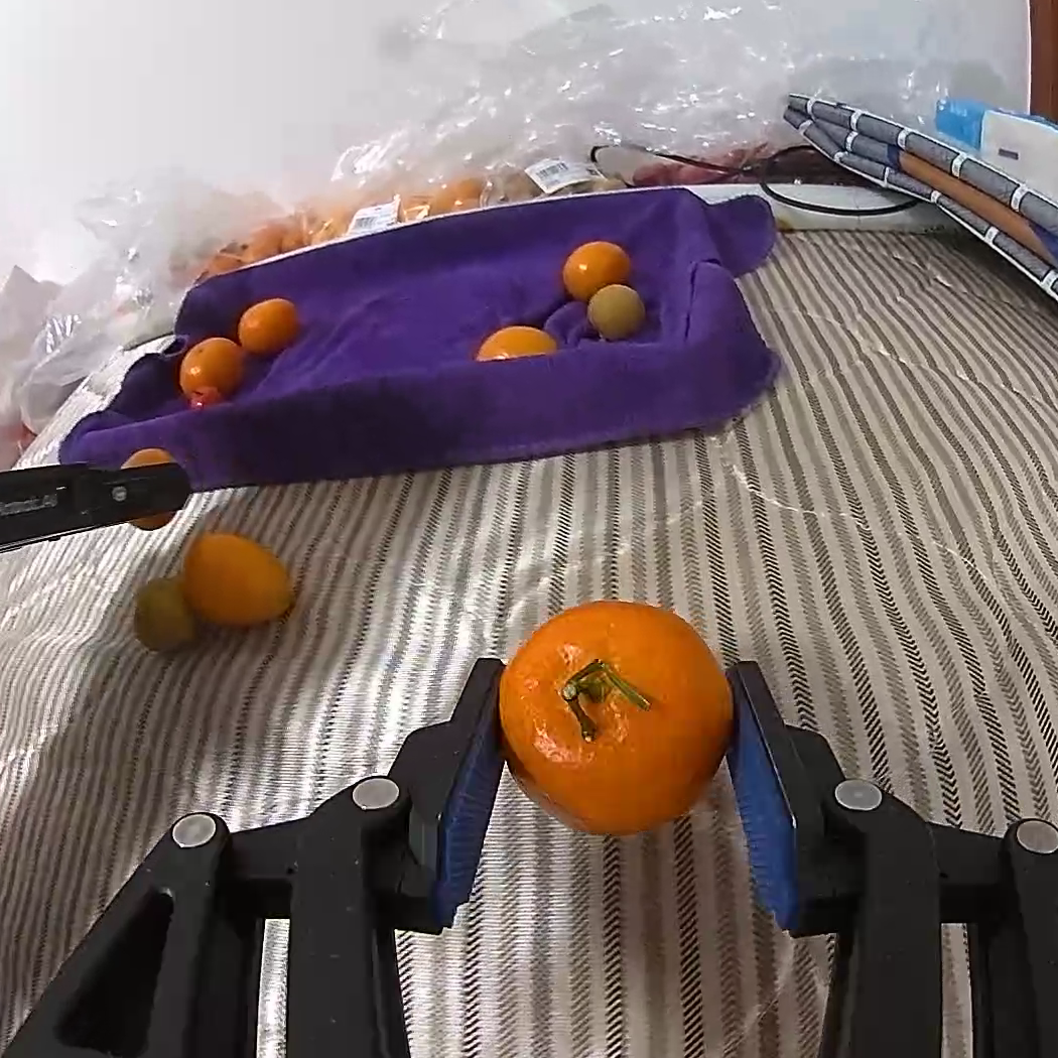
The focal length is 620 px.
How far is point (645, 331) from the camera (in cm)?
26.7
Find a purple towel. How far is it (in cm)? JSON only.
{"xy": [383, 385], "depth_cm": 21.3}
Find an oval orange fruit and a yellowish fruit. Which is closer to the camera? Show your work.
Oval orange fruit: pixel (613, 698), depth: about 9.7 cm
Yellowish fruit: pixel (238, 585), depth: about 17.3 cm
Compare the depths: 9.7 < 17.3
Closer: oval orange fruit
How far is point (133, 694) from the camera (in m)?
0.17
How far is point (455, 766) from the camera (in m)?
0.08
